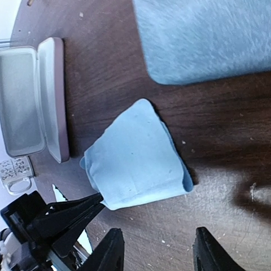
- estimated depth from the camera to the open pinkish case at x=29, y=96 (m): 0.239
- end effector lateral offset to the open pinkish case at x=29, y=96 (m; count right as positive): -0.190
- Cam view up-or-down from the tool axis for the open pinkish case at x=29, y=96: up
